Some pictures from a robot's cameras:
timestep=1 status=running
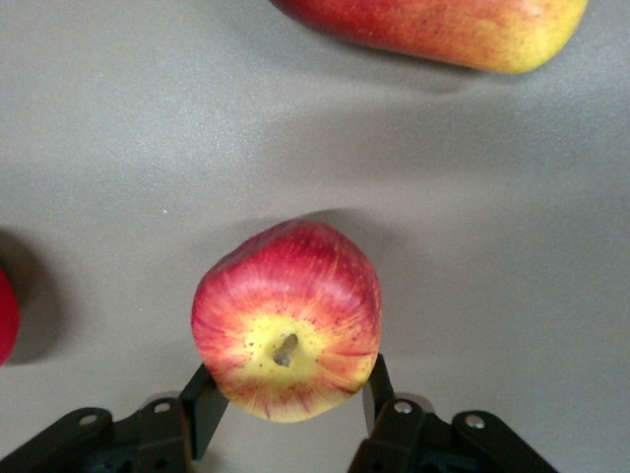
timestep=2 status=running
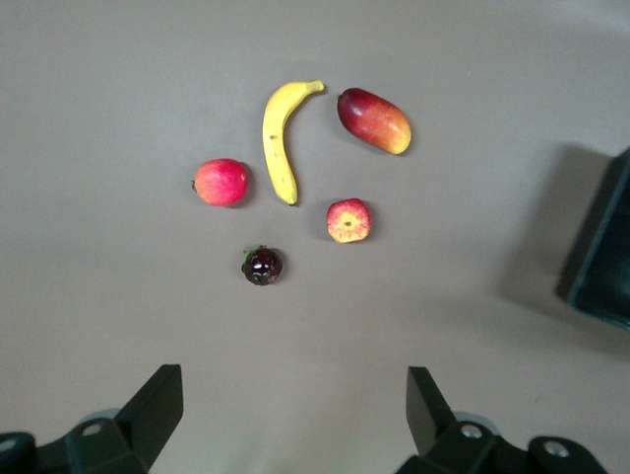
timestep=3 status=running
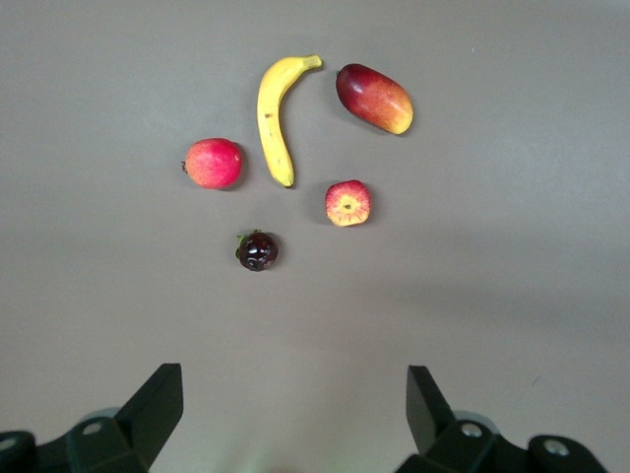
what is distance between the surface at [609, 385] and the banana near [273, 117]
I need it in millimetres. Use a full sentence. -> The segment joining the surface at [609, 385] and the banana near [273, 117] has a length of 681 millimetres.
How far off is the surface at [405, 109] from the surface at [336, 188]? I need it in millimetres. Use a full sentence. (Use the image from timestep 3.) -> In the real scene, the surface at [336, 188] and the surface at [405, 109] are separated by 143 millimetres, point to point.
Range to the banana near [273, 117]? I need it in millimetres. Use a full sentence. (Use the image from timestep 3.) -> The distance from the camera to the banana near [273, 117] is 544 millimetres.
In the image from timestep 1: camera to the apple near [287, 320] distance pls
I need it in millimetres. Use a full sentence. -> The image puts the apple near [287, 320] at a depth of 118 millimetres.
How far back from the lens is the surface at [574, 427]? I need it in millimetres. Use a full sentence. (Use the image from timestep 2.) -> In camera coordinates, the surface at [574, 427] has a depth of 622 millimetres.
